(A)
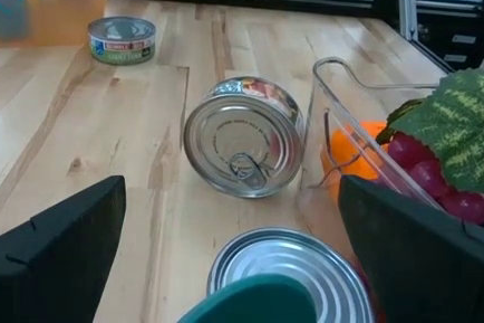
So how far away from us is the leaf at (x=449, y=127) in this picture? 156 mm.
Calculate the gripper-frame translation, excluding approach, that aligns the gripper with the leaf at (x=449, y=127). Right: 98 mm and up: 1 mm.
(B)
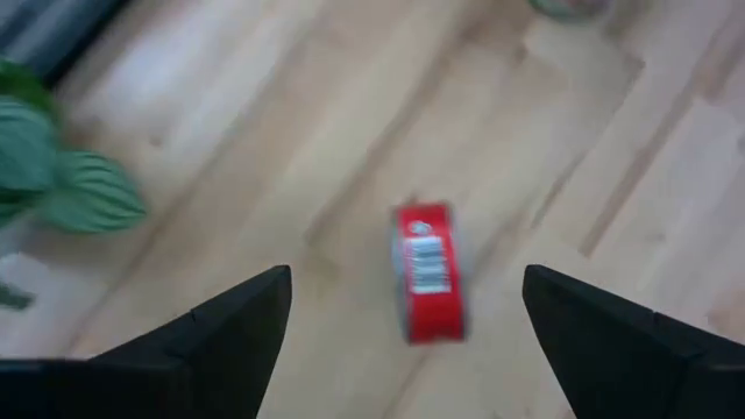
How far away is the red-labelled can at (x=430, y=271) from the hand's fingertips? 83 mm.
